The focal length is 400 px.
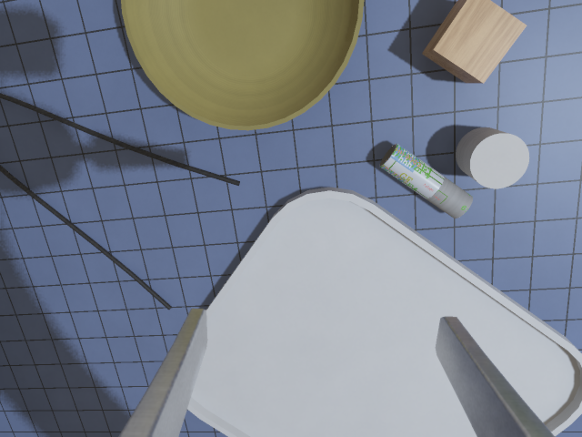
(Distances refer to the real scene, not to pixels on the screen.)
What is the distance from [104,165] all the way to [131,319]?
0.489 ft

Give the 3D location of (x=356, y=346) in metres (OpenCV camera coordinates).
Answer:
(0.059, 0.115, 0.363)

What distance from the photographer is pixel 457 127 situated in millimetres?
296

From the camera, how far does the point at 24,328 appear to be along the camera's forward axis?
1.330ft

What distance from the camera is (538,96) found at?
0.28m

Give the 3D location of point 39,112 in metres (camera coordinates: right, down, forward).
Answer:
(-0.204, -0.086, 0.326)

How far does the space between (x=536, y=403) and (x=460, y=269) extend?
158 mm

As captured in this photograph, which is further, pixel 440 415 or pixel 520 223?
pixel 440 415

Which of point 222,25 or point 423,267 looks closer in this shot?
point 222,25

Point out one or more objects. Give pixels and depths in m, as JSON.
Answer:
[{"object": "tray", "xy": [363, 332], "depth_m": 0.358}, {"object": "cube", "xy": [474, 39], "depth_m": 0.244}, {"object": "cylinder", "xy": [492, 157], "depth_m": 0.266}, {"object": "battery", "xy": [426, 181], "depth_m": 0.291}, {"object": "bowl", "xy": [243, 55], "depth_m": 0.294}]

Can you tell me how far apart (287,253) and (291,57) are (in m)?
0.15

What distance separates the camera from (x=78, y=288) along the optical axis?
382 millimetres

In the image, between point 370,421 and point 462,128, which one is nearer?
point 462,128

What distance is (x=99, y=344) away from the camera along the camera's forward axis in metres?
0.40

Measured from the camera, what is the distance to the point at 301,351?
1.220ft

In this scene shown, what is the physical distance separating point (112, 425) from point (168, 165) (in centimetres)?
30.0

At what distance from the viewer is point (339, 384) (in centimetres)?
37.9

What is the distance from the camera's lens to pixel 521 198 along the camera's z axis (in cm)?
30.7
